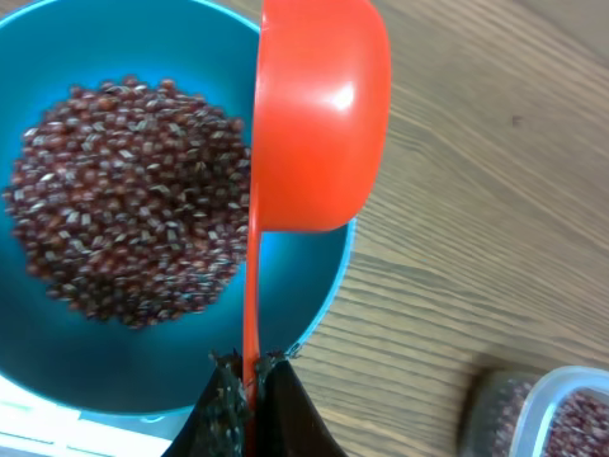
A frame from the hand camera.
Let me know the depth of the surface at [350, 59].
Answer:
approx. 3.7 inches
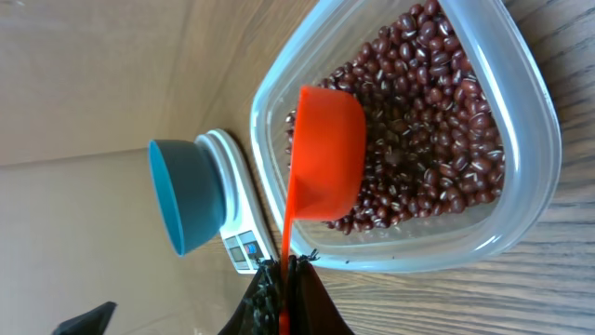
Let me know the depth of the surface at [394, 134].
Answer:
approx. 6.0 inches
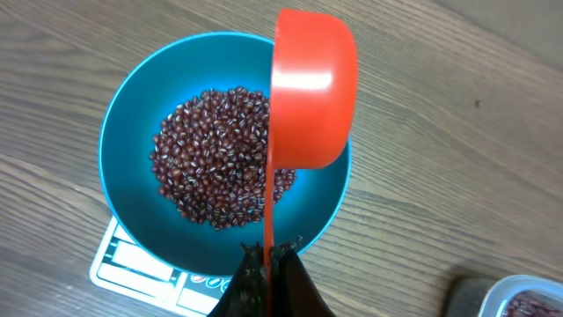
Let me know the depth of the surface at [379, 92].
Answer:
approx. 12.9 inches
